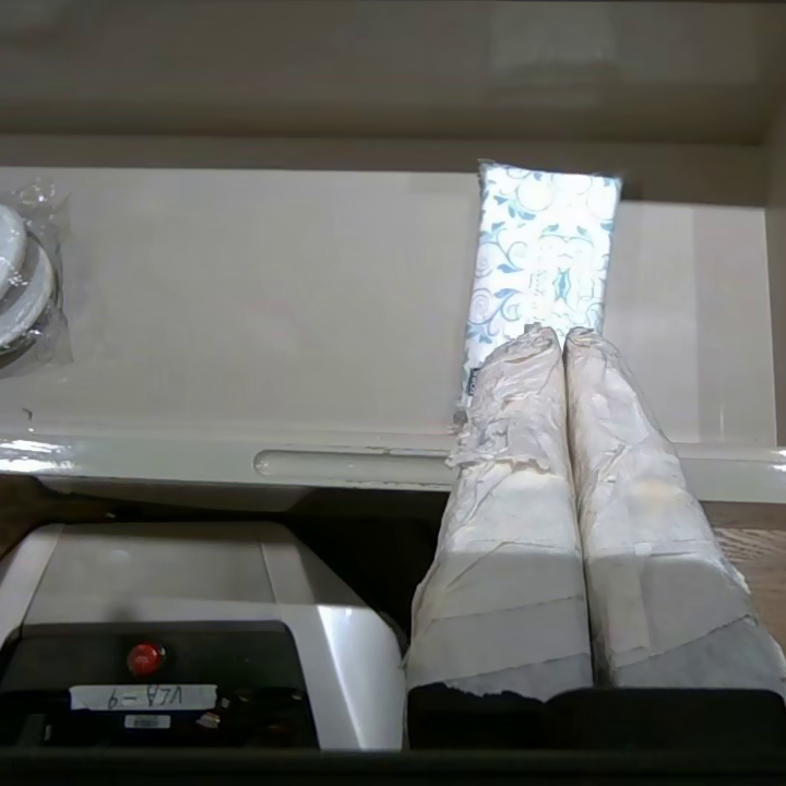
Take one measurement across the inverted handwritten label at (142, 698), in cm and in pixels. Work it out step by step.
Actual size ≈ 13.2 cm
Endpoints: (71, 698), (216, 698)
Size in pixels = 216 − 71 = 145 px
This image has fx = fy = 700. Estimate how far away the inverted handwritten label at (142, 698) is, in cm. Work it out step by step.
Distance = focal length × actual size / size in pixels = 700 × 13.2 / 145 = 63.7 cm
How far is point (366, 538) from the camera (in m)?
0.88
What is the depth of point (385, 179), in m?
0.57
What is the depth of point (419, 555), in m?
0.88
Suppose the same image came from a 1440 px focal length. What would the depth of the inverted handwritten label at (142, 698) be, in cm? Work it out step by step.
Distance = focal length × actual size / size in pixels = 1440 × 13.2 / 145 = 131.1 cm
